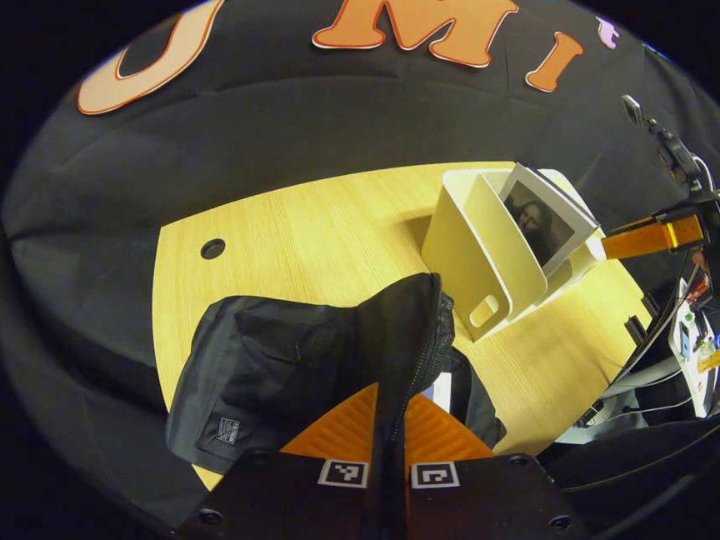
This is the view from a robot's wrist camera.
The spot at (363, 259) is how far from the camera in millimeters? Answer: 506 millimeters
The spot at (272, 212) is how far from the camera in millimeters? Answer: 587 millimeters
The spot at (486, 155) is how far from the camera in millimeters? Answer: 691 millimeters
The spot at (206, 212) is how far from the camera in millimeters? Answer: 597 millimeters
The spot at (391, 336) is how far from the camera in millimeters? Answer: 143 millimeters
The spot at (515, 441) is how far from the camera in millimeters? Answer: 288 millimeters
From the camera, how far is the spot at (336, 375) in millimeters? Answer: 310 millimeters
